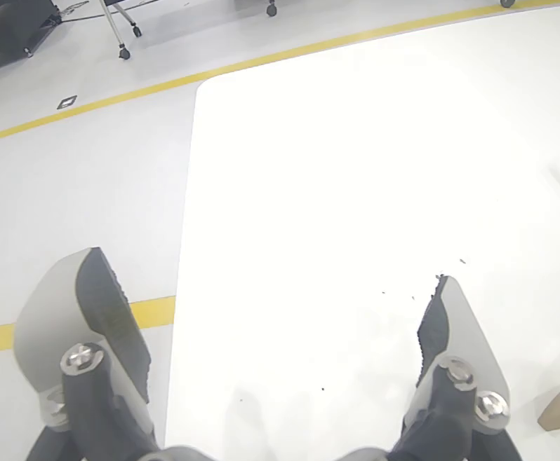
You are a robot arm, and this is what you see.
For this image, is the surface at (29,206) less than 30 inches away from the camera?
no
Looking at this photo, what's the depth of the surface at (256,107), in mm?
The surface at (256,107) sits about 421 millimetres away.
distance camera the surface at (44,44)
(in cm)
Maybe 344.8 centimetres.
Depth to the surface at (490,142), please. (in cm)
31.2 centimetres from the camera.
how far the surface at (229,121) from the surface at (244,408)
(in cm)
They're about 32.3 centimetres apart.
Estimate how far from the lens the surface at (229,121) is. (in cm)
It's about 41.5 centimetres away.
